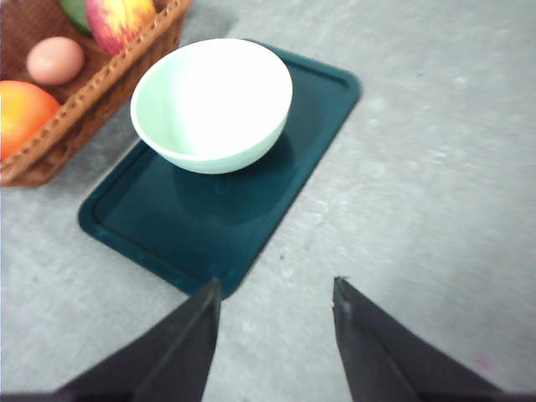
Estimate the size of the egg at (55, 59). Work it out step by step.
Real span ≈ 4.8 cm
Endpoints: (55, 37), (55, 85)
Apparent span = 85 - 37 = 48 px
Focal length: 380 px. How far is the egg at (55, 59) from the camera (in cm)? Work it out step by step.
Distance = focal length · real span / apparent span = 380 · 4.8 / 48 = 38.0 cm
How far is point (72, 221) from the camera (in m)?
0.338
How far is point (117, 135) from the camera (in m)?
0.385
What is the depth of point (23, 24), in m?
0.414
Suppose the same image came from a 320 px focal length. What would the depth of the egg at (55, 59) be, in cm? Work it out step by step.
Distance = focal length · real span / apparent span = 320 · 4.8 / 48 = 32.0 cm
